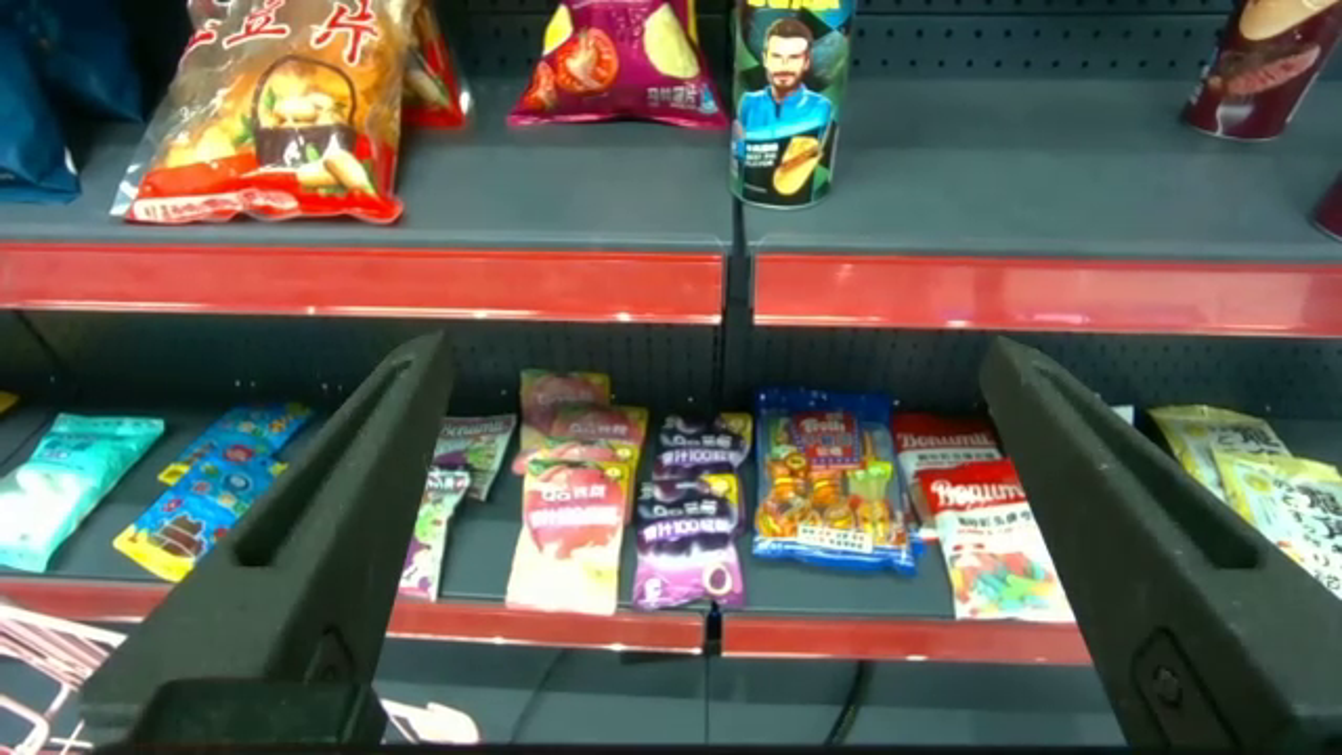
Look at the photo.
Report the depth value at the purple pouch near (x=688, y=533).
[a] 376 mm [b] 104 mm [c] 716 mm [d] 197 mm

c

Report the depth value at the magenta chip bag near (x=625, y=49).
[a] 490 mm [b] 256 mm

a

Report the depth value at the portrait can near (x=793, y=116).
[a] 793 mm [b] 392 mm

b

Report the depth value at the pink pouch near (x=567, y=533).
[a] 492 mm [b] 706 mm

b

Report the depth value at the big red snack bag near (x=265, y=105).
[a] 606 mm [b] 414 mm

b

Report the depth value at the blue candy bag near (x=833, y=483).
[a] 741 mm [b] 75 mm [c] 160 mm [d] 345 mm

a

